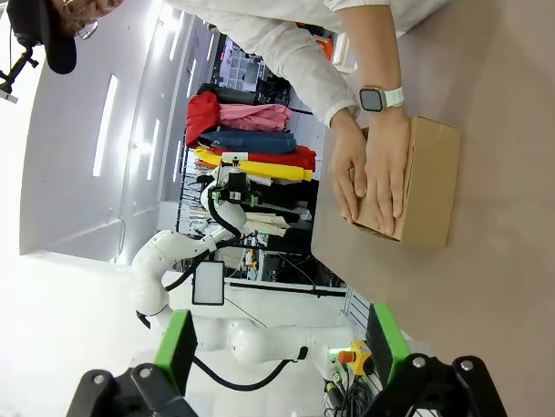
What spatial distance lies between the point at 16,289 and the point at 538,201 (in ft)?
8.231

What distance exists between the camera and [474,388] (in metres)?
0.076

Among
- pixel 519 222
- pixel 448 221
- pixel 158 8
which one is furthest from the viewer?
pixel 158 8

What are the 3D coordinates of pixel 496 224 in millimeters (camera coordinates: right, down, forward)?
(278, 19, 356)

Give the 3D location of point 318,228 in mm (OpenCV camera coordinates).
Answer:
(138, 67, 1106)

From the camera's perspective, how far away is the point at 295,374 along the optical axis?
1.326 m

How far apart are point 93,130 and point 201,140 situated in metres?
1.544

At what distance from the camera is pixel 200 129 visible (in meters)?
2.078

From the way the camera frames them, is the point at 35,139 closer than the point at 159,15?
Yes

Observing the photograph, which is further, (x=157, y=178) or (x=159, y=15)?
(x=157, y=178)

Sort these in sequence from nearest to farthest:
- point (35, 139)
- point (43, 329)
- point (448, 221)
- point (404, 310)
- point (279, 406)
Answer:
point (448, 221) → point (404, 310) → point (279, 406) → point (43, 329) → point (35, 139)

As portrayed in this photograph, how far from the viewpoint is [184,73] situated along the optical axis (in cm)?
643.0

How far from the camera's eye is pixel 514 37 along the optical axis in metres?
0.314

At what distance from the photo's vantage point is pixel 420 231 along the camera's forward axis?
1.463 feet

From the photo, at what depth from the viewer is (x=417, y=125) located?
427mm

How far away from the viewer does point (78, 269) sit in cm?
175.7

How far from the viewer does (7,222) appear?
172.0 centimetres

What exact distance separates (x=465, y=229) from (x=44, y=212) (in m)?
2.669

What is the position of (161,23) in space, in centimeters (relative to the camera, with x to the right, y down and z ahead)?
(-172.3, -278.3, 420.6)

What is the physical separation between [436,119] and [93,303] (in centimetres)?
200.0

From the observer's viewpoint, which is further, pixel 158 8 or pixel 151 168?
pixel 151 168

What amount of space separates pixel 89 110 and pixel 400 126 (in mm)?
3058

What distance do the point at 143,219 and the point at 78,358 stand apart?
3849 mm
